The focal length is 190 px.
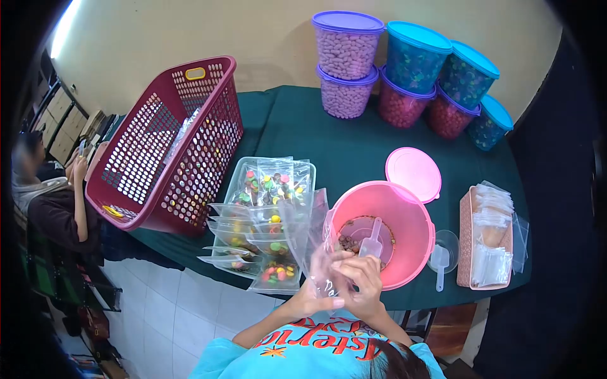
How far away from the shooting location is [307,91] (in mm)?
744

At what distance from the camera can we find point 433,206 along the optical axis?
0.510 metres

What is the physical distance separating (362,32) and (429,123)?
0.448 metres

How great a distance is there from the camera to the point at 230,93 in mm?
503

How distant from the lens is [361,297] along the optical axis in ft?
0.725

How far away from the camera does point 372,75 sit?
53.5cm

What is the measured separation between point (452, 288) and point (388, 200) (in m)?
0.357

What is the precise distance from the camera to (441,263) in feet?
1.380

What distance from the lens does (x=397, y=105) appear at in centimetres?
55.8

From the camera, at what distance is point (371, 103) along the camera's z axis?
27.02 inches

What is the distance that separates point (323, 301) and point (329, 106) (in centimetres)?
61.3

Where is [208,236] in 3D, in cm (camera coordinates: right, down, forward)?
(-31.5, 16.7, 53.5)

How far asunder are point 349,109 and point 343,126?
0.211 feet

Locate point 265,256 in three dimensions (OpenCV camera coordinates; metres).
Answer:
(-0.111, 0.190, 0.472)

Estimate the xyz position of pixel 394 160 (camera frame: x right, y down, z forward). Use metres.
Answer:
(0.273, -0.075, 0.573)

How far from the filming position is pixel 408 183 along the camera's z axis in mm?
543

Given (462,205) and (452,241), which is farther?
(462,205)

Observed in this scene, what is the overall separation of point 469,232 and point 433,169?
23.9 centimetres

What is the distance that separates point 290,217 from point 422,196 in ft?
1.303
